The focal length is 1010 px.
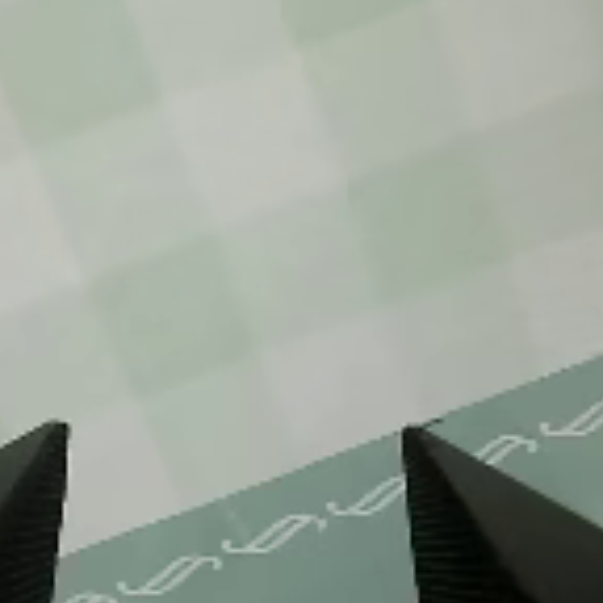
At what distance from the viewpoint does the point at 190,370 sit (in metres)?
0.29

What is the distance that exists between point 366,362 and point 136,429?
71 millimetres

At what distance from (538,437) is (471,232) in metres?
0.07

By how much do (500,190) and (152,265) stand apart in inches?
3.97

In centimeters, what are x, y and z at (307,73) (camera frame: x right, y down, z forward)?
(0.2, -6.2, 27.5)

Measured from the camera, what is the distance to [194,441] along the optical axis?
0.30 meters

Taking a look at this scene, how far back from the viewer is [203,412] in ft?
0.97

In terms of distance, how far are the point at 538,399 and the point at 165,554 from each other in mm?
123

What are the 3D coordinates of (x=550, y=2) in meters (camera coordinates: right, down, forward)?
(0.068, -0.082, 0.278)

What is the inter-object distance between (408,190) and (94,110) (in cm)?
9.0

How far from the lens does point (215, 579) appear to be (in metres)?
0.31

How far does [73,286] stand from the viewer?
0.28m

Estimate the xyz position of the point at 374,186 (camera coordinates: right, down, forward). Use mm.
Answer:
(21, -32, 285)

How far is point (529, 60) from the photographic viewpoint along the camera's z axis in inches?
11.07

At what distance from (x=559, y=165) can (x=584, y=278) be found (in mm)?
35

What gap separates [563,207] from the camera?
29.3 cm

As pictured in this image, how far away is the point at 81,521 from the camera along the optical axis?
0.30 metres

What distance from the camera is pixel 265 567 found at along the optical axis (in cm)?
31.1
